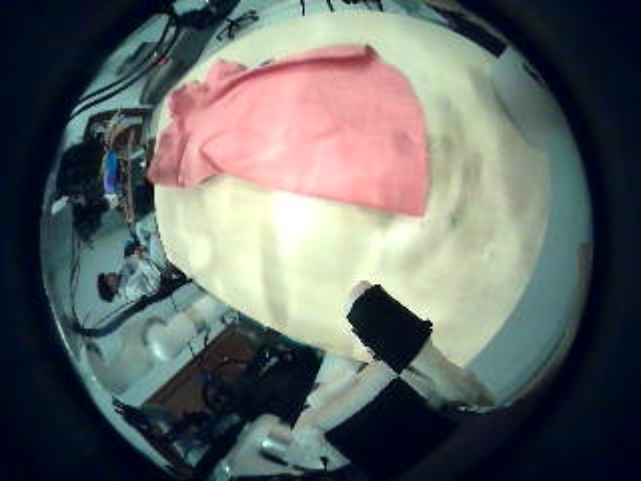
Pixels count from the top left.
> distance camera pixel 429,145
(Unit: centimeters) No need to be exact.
Approx. 14 cm
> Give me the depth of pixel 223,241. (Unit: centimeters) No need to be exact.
Approx. 32 cm
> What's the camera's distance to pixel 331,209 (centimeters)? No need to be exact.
Approx. 21 cm
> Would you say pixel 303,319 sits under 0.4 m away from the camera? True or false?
True
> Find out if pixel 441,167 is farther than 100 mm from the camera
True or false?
True
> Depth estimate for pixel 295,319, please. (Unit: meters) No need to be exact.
Approx. 0.31 m
